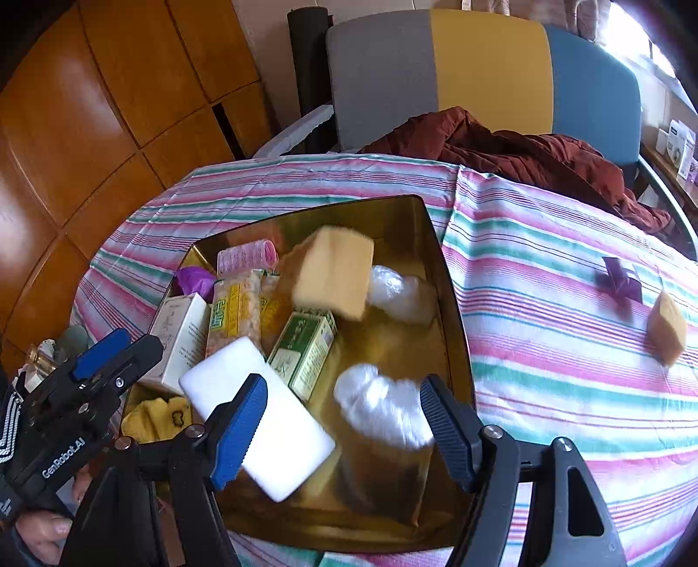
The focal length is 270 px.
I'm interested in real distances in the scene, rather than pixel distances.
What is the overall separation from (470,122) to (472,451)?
1.913 feet

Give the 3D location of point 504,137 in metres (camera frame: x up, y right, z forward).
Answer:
(0.320, 0.311, 0.370)

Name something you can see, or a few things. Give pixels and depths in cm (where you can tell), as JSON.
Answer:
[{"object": "snack packet", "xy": [230, 309], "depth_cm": 21.8}, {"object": "gold metal tin", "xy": [453, 305], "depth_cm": 16.4}, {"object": "white box", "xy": [183, 331], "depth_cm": 21.1}, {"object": "green box", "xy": [302, 353], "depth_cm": 18.9}, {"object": "purple wrapper", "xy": [619, 277]}, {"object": "white block", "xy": [266, 418]}]

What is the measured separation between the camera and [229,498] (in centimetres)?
16.3

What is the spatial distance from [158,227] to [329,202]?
0.428 m

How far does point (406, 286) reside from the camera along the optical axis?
0.649ft

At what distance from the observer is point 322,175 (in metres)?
0.405

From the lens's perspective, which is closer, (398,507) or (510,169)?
(398,507)

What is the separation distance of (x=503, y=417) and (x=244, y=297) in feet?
0.764

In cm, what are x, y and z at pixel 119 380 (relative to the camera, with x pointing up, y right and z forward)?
(-4.0, -11.8, 10.0)

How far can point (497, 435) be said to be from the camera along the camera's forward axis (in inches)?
2.66

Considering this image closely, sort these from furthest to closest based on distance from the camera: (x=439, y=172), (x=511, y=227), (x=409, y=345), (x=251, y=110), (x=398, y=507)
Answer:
(x=251, y=110) > (x=439, y=172) > (x=511, y=227) > (x=409, y=345) > (x=398, y=507)

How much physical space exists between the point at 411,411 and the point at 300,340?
9.7 centimetres

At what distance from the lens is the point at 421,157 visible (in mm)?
431

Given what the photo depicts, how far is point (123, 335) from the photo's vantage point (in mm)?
158

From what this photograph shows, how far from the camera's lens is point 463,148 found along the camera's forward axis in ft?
1.402

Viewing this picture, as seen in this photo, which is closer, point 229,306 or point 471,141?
point 229,306

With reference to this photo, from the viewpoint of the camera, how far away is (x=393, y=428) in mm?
137
